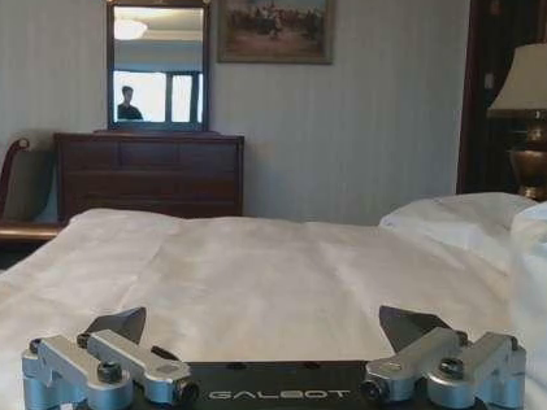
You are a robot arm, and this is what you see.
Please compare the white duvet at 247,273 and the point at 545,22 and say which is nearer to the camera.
The white duvet at 247,273
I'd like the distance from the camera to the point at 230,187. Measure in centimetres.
315.4 centimetres
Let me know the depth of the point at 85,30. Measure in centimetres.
339.5 centimetres
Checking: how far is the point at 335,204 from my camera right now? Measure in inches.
147.1 inches
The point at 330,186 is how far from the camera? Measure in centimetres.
371.6 centimetres
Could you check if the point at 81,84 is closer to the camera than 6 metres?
Yes
